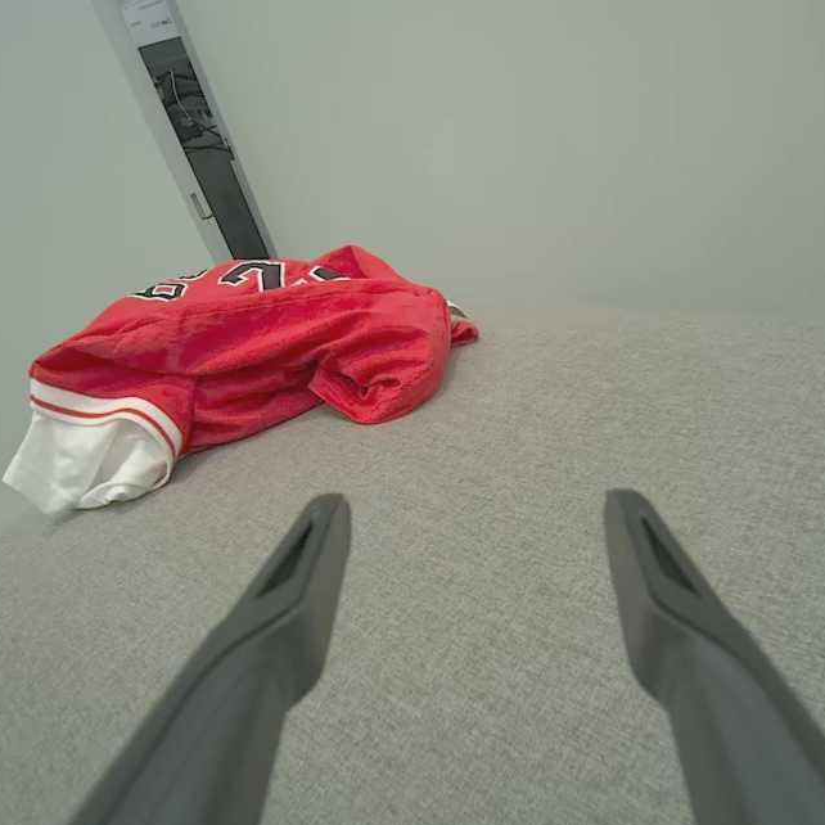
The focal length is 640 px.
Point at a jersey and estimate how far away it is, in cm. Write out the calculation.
Pixel: (237, 354)
Opposite edges: (27, 428), (445, 298)
Size in pixels = √((445 − 27)² + (428 − 298)²) = 438 px
Real size ≈ 27.2 cm
Depth = focal length × real size ÷ size in pixels = 640 × 27.2 ÷ 438 = 39.7 cm
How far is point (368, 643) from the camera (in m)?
0.240
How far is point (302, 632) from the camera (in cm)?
8.3
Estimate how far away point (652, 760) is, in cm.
17.6
